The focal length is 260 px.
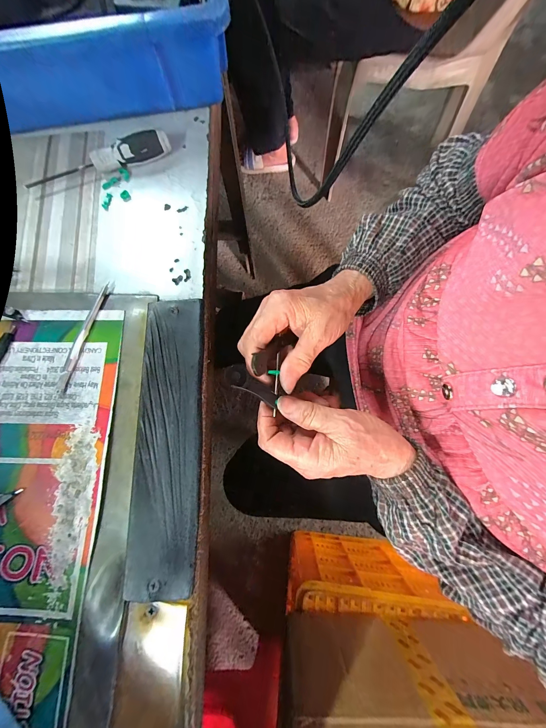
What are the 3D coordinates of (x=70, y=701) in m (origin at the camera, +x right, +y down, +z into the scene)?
(-0.136, 0.227, 0.178)

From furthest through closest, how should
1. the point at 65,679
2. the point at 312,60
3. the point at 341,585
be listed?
the point at 312,60, the point at 341,585, the point at 65,679

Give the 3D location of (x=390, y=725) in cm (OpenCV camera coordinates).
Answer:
(14.0, 43.2, 31.6)

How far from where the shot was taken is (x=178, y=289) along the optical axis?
0.814ft

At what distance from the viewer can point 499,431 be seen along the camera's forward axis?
0.178m

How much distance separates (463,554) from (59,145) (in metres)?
0.558

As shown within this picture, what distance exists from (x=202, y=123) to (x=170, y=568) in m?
0.427

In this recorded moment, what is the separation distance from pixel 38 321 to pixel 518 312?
379 millimetres

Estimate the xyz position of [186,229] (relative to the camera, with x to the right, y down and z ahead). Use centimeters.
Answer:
(-8.6, -13.3, 26.3)

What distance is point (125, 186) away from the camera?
27.7 centimetres

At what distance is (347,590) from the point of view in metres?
0.533

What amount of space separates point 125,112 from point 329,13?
690 millimetres

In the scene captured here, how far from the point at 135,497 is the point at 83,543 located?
52 millimetres

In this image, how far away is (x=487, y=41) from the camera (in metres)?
0.593

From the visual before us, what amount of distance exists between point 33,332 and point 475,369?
1.207 feet

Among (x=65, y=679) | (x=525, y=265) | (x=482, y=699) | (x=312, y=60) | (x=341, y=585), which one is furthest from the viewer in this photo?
(x=312, y=60)

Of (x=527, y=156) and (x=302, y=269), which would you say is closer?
(x=527, y=156)

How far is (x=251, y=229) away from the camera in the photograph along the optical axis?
1038 millimetres

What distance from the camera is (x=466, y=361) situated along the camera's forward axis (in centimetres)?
19.3

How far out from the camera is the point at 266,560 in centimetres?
79.4

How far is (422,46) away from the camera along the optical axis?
0.096m

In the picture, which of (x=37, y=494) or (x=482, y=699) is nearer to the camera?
(x=37, y=494)

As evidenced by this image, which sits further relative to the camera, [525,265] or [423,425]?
[423,425]
